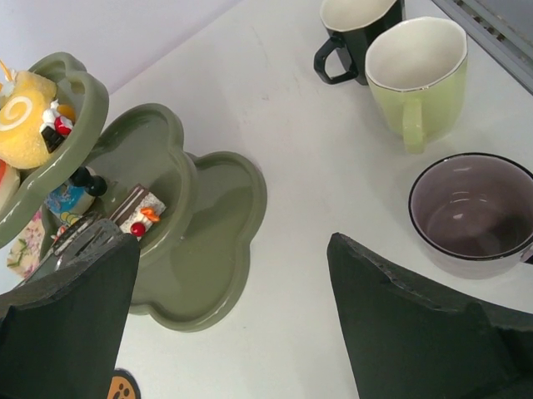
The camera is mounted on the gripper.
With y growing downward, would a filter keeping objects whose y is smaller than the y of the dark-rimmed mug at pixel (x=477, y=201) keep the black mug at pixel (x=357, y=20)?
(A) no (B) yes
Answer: B
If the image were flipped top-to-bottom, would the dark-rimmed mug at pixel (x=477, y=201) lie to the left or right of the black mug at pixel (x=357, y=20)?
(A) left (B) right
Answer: B
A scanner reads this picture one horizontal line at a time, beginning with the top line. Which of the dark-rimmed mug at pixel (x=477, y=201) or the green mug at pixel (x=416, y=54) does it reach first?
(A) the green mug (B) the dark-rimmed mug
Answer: A
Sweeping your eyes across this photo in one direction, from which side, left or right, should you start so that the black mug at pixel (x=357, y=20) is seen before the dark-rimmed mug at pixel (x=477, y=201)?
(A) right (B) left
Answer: B
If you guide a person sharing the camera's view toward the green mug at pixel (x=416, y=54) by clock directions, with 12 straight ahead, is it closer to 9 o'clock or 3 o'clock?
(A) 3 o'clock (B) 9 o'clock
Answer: A
